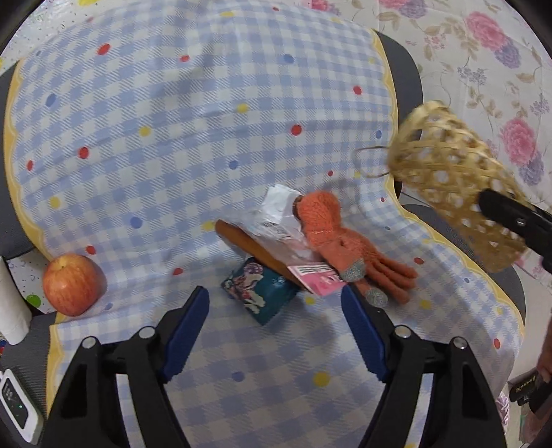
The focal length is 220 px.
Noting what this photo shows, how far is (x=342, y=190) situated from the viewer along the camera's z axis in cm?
33.8

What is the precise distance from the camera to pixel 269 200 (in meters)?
0.289

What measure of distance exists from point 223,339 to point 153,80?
251 mm

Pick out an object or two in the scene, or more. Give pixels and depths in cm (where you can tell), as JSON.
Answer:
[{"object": "orange glove", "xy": [332, 235], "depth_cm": 25.6}, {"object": "blue gingham cloth", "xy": [189, 136], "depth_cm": 20.5}, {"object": "apple", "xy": [73, 283]}, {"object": "teal packet", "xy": [261, 289], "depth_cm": 18.9}, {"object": "crumpled clear wrapper", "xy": [275, 218]}, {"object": "pink packet", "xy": [318, 278], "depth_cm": 16.3}]

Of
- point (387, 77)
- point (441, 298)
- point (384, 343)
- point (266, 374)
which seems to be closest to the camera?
point (384, 343)

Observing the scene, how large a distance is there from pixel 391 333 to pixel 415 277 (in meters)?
0.193

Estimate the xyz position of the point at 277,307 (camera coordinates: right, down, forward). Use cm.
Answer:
(0.1, 7.3, 18.3)

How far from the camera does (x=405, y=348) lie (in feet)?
0.188

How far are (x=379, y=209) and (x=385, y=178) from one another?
0.064 m

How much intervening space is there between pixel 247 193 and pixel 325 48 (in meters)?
0.243

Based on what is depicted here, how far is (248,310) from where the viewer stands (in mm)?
182

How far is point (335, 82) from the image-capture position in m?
0.255

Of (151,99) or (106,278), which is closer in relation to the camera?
(151,99)

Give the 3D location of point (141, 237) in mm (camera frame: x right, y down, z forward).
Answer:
(-157, 14, 221)

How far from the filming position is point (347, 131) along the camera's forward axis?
29.2 cm

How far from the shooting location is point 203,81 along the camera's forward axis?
18.8 centimetres

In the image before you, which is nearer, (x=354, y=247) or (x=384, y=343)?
(x=384, y=343)

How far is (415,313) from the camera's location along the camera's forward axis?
0.183 metres
